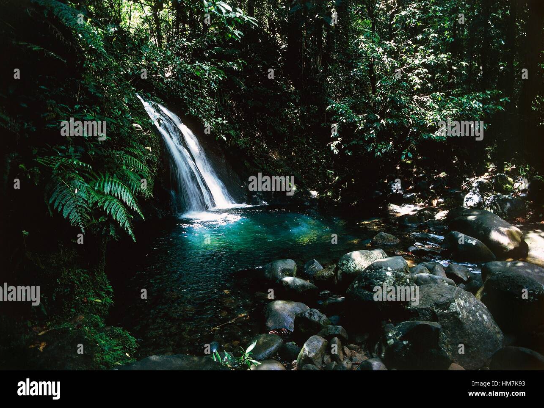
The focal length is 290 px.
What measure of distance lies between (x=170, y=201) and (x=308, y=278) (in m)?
5.46

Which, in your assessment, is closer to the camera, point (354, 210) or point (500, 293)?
point (500, 293)

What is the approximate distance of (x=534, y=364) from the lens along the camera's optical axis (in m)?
3.24

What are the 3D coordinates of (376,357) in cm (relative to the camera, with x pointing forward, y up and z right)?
(374, -196, 134)

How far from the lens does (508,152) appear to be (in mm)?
12415

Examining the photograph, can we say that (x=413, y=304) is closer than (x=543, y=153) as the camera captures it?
Yes

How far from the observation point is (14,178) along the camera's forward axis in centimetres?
294

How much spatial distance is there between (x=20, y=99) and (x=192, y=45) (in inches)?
272

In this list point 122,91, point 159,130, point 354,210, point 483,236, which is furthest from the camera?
point 354,210

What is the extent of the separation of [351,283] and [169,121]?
8.42 metres

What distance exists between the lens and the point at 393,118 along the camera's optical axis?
1186cm

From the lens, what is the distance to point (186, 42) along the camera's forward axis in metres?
8.12

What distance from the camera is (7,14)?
353cm

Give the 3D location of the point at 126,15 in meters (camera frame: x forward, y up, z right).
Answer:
(16.12, 10.40, -7.99)

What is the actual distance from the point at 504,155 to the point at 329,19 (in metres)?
9.46

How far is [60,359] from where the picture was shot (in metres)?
2.68

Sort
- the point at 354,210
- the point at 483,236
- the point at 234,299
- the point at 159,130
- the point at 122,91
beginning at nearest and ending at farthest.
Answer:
1. the point at 122,91
2. the point at 234,299
3. the point at 483,236
4. the point at 159,130
5. the point at 354,210

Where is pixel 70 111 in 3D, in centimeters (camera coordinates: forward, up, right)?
(353, 111, -243)

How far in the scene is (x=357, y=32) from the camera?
42.5 feet

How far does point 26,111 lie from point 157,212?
19.8ft

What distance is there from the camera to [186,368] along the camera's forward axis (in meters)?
2.70

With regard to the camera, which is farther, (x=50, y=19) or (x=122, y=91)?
(x=122, y=91)

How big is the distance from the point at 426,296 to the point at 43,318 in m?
4.87
